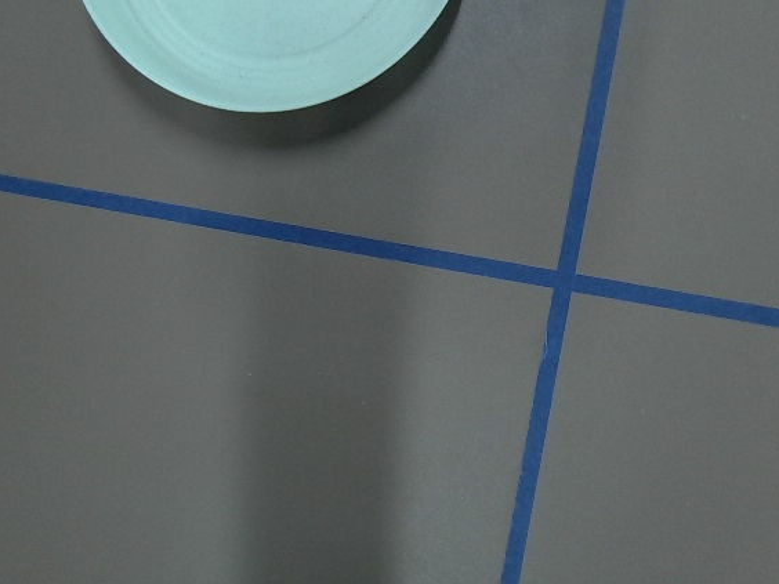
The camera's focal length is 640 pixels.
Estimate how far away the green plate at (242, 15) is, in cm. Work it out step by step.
True size ≈ 19.3 cm
Opposite edges: (91, 17), (435, 17)
Apparent size = 435 − 91 = 344 px
Distance from the camera = focal length × true size / apparent size = 640 × 19.3 / 344 = 35.9 cm
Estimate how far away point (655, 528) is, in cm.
35.9
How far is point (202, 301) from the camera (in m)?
0.384
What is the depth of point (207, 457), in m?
0.384
